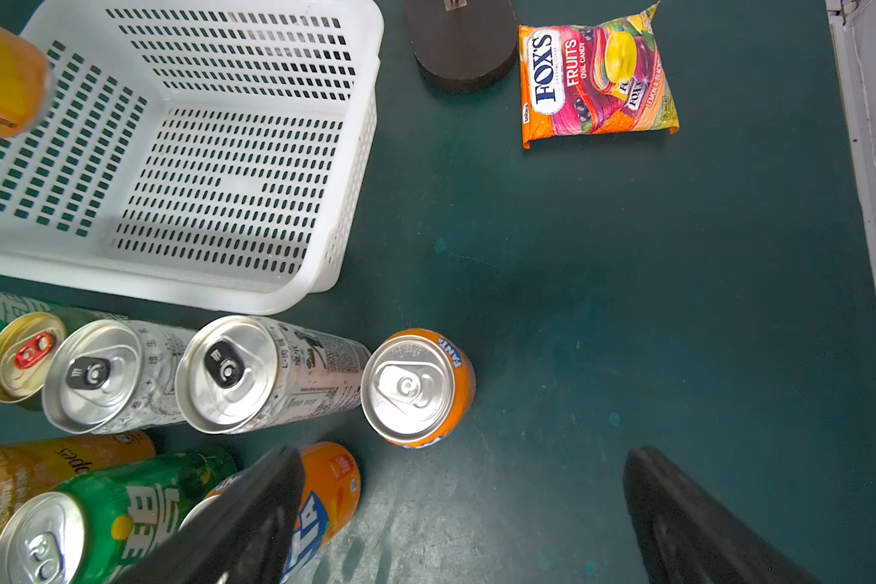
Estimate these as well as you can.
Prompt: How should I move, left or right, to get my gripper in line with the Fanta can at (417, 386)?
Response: From what I can see, left.

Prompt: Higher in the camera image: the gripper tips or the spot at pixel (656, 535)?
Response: In the camera image, the gripper tips appear higher than the spot at pixel (656, 535).

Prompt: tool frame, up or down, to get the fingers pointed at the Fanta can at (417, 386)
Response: Move the gripper down.

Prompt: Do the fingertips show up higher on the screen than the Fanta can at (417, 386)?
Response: No.

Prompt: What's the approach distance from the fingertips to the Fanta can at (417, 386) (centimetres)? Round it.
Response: Around 9 centimeters to go.

